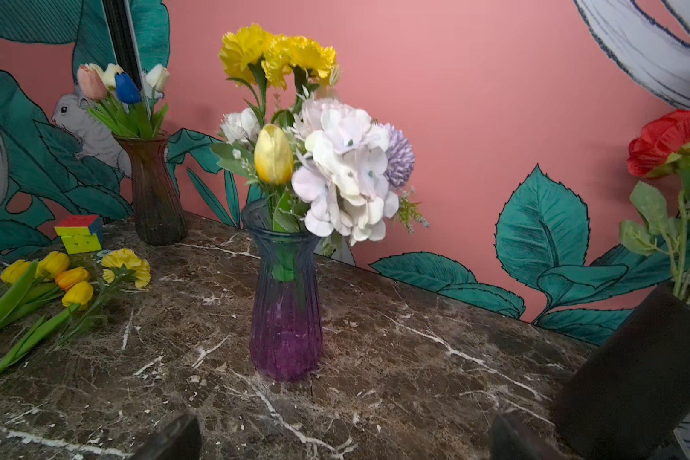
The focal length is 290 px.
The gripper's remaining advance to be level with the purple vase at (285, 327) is 22.1 centimeters.
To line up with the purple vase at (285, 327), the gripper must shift left.
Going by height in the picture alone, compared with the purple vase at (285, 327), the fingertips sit lower.
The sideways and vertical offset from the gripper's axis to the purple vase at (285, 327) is 7.3 centimeters to the left and 13.7 centimeters down.
